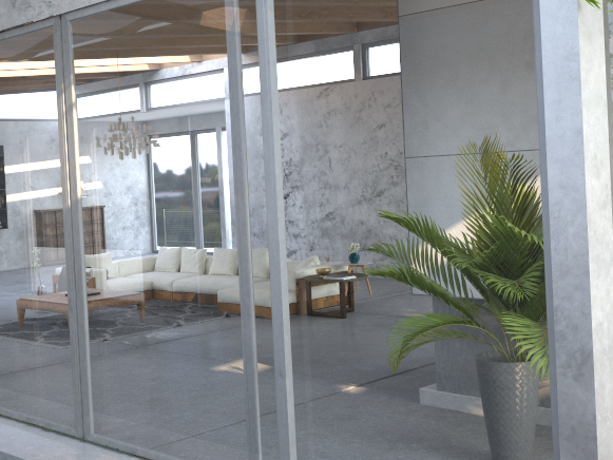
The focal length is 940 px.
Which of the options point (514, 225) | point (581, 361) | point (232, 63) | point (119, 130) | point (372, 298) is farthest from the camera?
point (119, 130)

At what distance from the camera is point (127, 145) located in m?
5.45

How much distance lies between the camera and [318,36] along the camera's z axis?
14.8 feet

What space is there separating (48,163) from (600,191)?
3.69m

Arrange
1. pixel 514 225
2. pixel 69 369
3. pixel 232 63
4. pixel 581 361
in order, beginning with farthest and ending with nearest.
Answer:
pixel 69 369 → pixel 232 63 → pixel 514 225 → pixel 581 361

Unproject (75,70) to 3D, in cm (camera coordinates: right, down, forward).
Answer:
(-145, -100, 575)

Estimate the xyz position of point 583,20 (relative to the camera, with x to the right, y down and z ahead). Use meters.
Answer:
(1.03, -0.78, 3.57)

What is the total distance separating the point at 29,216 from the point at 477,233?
3.43 metres

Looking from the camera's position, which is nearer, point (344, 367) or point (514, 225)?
point (514, 225)

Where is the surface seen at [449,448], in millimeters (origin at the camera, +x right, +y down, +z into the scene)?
(620, 953, 4193)

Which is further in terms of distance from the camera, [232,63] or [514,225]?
[232,63]

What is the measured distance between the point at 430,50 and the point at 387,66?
238 millimetres

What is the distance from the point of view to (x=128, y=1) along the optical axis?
5.33m

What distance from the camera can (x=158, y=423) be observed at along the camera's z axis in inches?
214

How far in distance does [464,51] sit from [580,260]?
1.00 meters

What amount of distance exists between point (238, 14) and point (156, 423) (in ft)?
7.89

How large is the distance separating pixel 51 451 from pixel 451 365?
2843 mm

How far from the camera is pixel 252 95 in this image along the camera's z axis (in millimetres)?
4716

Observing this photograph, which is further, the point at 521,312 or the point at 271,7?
the point at 271,7

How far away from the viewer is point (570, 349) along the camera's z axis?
3.67 m

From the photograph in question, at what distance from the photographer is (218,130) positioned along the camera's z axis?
4903mm

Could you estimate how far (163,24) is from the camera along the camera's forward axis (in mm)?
5145

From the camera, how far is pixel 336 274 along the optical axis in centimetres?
455
